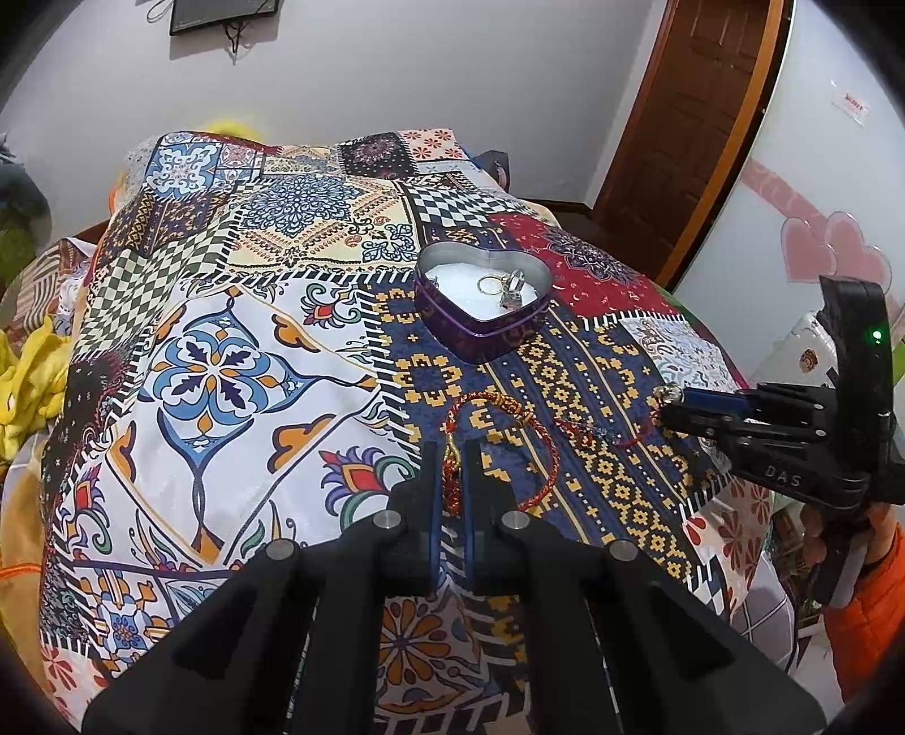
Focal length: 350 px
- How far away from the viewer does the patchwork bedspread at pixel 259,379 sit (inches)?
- 6.4 inches.
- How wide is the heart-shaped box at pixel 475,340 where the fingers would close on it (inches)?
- That'd be about 3.4 inches.
